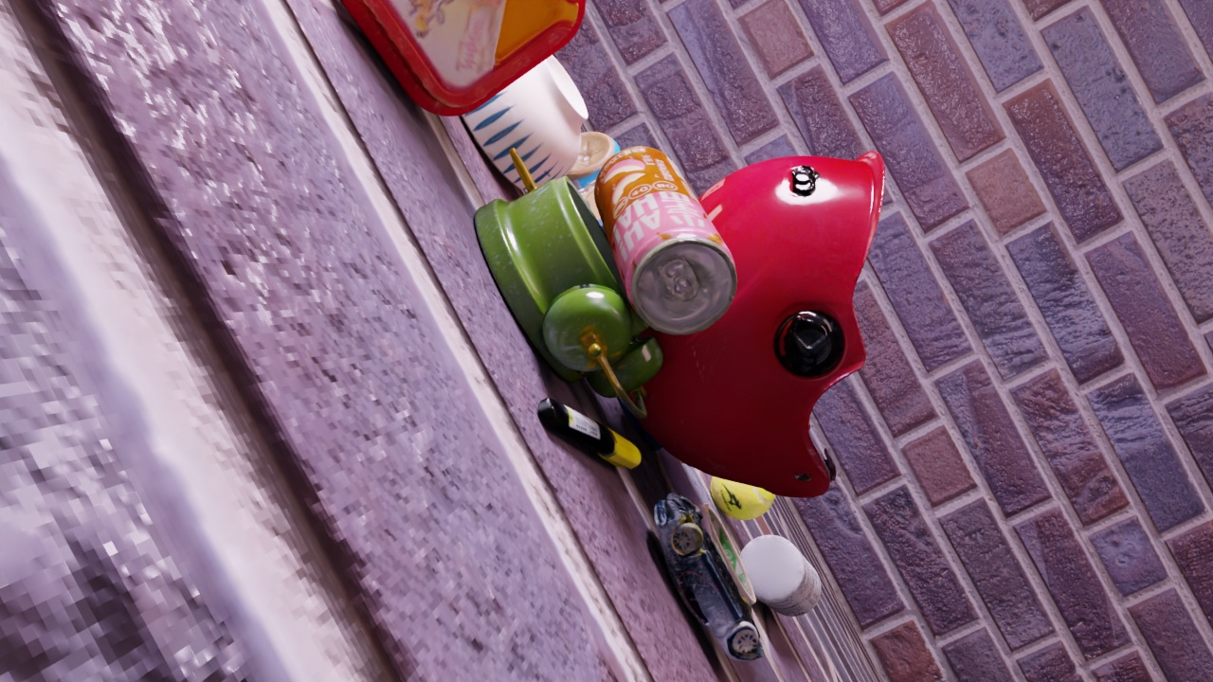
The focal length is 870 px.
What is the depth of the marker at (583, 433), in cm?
45.6
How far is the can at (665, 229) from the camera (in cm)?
49.8
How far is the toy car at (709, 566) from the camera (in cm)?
49.7
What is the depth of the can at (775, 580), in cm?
81.4
